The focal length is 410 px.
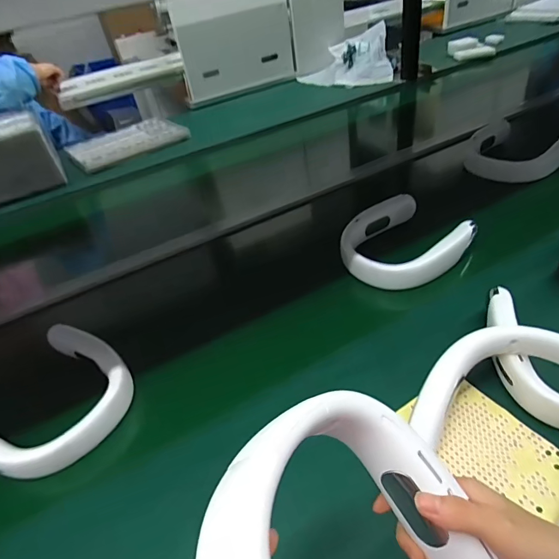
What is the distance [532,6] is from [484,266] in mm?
1842

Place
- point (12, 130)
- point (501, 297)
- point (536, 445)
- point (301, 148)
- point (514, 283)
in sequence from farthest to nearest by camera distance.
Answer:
point (301, 148)
point (12, 130)
point (514, 283)
point (501, 297)
point (536, 445)

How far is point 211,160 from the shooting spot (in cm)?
176.9

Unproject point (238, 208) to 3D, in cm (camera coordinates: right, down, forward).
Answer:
(-17.5, -29.8, 189.6)

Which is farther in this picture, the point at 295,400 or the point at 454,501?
the point at 295,400

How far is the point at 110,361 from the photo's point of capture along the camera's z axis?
56.2 cm

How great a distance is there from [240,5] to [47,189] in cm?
87.9

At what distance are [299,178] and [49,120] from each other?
98.7 cm

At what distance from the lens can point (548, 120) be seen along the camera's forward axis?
42.29 inches

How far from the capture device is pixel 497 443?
41.1 centimetres

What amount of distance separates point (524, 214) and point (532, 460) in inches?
16.20

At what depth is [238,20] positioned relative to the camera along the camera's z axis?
1520mm

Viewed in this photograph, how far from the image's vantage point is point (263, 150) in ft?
5.863

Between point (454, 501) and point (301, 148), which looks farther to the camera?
point (301, 148)

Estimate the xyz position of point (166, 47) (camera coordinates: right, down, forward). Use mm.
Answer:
(-542, -1108, 2214)

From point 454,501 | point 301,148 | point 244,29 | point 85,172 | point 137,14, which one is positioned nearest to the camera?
point 454,501

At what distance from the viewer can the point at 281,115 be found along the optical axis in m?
1.693

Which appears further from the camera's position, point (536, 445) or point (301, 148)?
point (301, 148)

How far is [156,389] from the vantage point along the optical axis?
560 millimetres

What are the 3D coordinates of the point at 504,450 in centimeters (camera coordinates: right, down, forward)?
(23.7, 18.0, 40.4)

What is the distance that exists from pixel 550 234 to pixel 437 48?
1.375 meters

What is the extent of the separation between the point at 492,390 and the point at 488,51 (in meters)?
1.504

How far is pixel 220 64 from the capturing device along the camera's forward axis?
1567 mm
